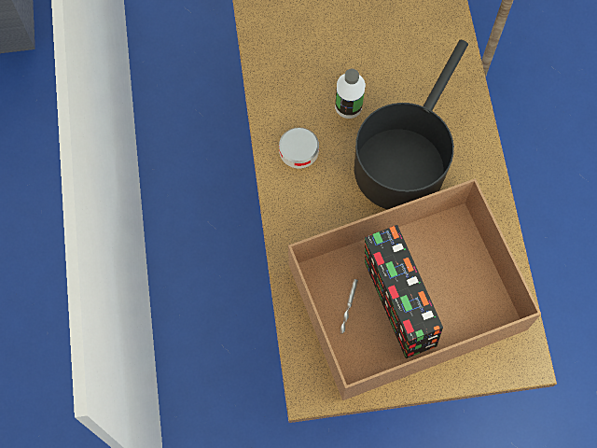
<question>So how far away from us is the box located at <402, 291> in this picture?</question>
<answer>1.83m</answer>
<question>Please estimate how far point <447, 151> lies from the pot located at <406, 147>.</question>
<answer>0.10m</answer>
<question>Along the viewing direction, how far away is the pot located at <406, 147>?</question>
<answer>2.11m</answer>
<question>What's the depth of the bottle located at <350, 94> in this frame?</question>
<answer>2.05m</answer>
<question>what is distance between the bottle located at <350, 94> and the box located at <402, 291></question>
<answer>0.46m</answer>
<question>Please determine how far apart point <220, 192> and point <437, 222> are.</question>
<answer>0.88m</answer>
